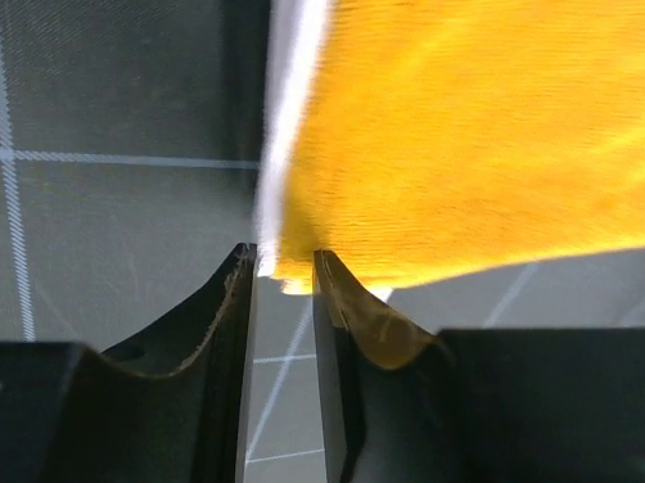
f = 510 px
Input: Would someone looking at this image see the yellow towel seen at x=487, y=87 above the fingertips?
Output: Yes.
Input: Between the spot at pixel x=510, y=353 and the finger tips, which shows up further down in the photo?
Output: The spot at pixel x=510, y=353.
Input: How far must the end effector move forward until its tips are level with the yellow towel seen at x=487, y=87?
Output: 3.2 centimetres.
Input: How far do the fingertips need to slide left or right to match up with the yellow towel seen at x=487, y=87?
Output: Right by 5.8 centimetres.
